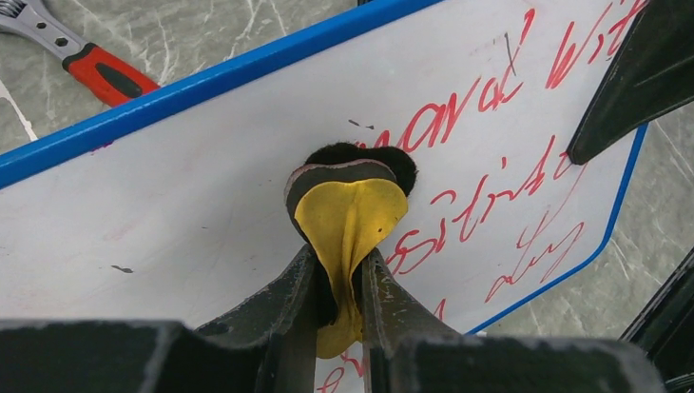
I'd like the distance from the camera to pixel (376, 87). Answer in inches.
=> It's roughly 4.9 inches from the lens.
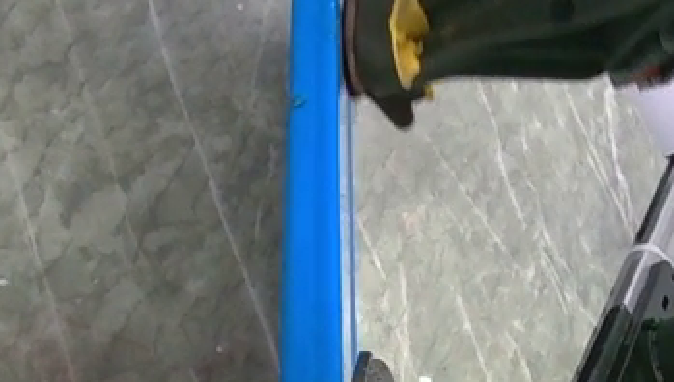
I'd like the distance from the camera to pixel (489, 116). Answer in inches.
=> It's roughly 19.5 inches from the lens.
